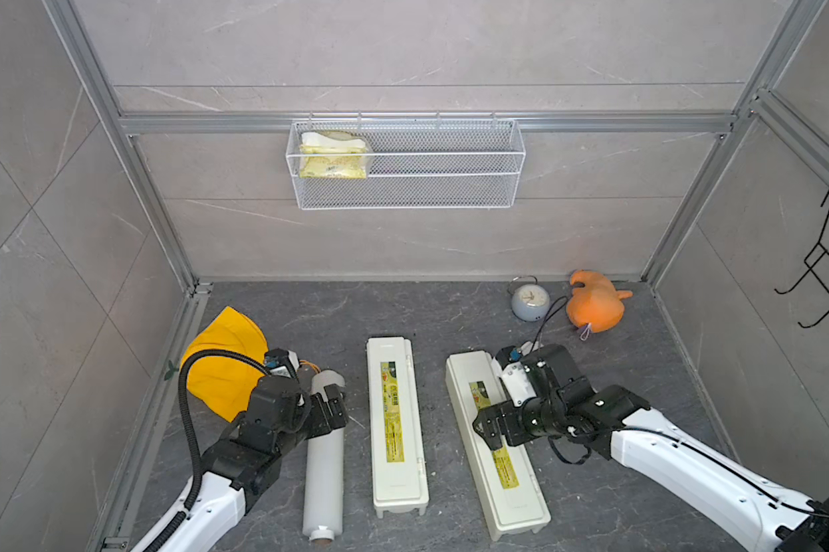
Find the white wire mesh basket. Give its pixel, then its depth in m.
(488, 169), 0.896 m
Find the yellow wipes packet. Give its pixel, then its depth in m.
(325, 154), 0.889 m
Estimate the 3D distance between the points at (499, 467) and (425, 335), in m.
0.384
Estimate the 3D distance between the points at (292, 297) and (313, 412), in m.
0.528
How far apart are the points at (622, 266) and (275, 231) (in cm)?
87.9
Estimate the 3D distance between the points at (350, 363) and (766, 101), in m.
0.930
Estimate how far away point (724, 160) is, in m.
0.975
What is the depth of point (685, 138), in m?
0.987
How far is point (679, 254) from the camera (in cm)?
117.9
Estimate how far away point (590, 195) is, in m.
1.073
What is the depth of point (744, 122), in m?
0.920
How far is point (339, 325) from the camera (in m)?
1.139
